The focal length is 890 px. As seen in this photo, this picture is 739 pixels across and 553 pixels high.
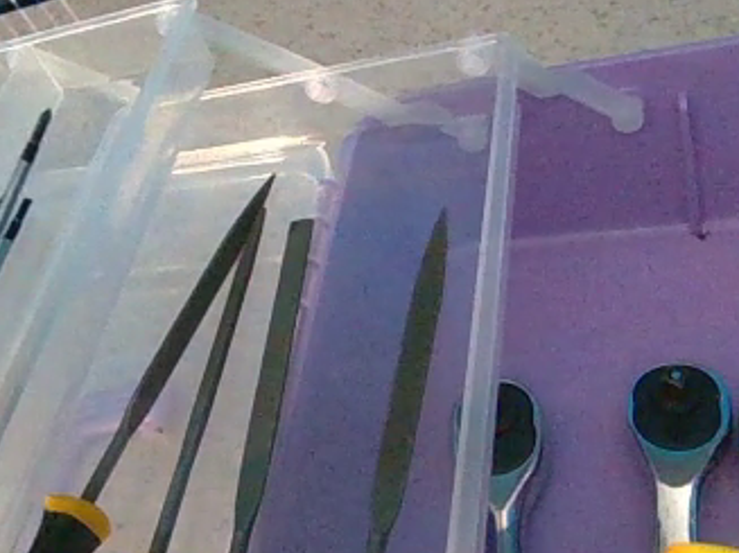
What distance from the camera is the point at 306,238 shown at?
250 mm

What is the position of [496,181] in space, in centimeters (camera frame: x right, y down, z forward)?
(2.9, -2.2, 20.8)

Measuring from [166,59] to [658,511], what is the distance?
176 mm

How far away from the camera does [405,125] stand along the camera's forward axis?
27.0cm

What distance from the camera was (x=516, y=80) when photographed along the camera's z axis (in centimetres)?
23.5

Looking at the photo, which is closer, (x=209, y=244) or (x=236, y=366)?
(x=236, y=366)

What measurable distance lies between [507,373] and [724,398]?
68 mm

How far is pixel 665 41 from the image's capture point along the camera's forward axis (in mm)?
367

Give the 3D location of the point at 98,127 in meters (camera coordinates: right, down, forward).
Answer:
(-0.084, -0.046, 0.269)

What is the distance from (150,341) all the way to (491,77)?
0.119m

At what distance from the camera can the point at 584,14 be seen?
396 millimetres

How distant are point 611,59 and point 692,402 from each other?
100 millimetres

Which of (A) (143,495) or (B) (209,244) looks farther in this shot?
(B) (209,244)

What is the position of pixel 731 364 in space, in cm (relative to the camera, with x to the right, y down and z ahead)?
(10.6, 2.6, 26.8)

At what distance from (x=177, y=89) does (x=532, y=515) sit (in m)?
0.156

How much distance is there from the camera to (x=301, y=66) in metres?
0.264

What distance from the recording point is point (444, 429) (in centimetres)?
19.5

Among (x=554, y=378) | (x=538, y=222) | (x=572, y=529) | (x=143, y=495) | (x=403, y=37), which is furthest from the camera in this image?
(x=403, y=37)

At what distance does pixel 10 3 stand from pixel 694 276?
21.09 inches

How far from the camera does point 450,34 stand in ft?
1.374

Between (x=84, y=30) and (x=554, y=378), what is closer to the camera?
(x=84, y=30)

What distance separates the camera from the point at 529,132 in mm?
282

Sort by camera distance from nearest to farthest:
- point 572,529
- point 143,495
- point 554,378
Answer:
point 143,495, point 572,529, point 554,378
